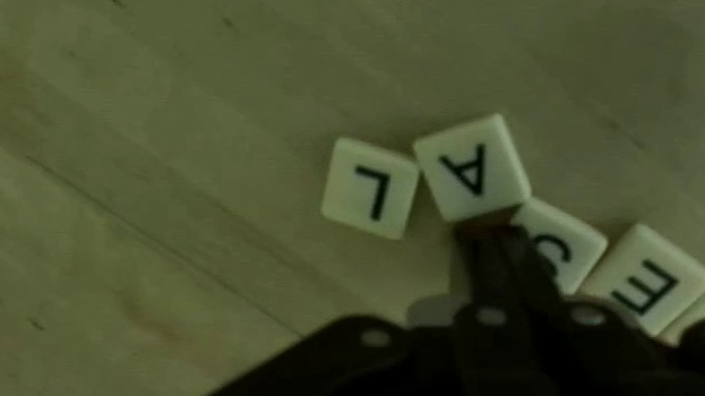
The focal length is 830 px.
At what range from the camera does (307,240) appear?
0.621 feet

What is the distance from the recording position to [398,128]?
171 mm

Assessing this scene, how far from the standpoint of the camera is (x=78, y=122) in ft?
0.627

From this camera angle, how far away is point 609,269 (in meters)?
0.170

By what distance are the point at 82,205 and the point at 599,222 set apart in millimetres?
121

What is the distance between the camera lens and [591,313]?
5.05 inches

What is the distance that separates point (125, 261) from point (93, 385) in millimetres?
45

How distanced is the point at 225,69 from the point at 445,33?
1.87 inches

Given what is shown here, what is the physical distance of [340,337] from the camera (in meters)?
0.119

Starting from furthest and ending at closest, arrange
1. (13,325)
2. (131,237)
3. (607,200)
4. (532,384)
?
(13,325) → (131,237) → (607,200) → (532,384)

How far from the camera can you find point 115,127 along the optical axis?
0.621 feet

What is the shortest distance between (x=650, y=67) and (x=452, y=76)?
36 millimetres

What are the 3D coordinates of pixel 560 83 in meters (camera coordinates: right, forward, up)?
(0.039, 0.158, 0.022)

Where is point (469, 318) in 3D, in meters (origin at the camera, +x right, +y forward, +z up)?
(0.018, 0.127, -0.018)

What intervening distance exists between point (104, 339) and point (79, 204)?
40mm

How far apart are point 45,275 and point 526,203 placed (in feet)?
0.412

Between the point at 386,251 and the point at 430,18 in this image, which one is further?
the point at 386,251

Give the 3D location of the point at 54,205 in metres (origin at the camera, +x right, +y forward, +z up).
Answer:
(-0.074, 0.204, -0.002)

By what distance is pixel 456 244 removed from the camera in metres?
0.164

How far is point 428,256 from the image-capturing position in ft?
0.599

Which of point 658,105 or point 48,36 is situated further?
point 48,36

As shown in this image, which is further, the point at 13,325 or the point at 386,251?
the point at 13,325

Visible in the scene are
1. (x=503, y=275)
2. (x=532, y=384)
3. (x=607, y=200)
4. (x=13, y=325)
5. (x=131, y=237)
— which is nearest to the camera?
(x=532, y=384)
